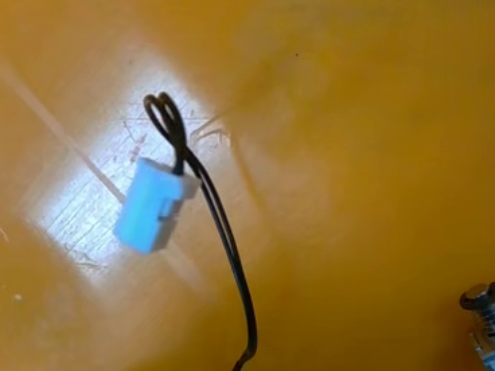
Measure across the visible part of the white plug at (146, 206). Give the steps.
Actual span ≈ 1.0 cm
Edge pixels: (124, 199), (175, 216)
Span in the image = √((175 − 124)² + (216 − 199)²) = 54 px
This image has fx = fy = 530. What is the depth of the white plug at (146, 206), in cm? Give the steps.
Distance = focal length × actual span / span in the image = 530 × 1.0 / 54 = 9.8 cm
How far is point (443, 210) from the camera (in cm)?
9.2
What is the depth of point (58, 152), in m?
0.103
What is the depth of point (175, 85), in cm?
9.6
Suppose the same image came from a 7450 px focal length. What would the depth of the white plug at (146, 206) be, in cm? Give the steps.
Distance = focal length × actual span / span in the image = 7450 × 1.0 / 54 = 138.0 cm
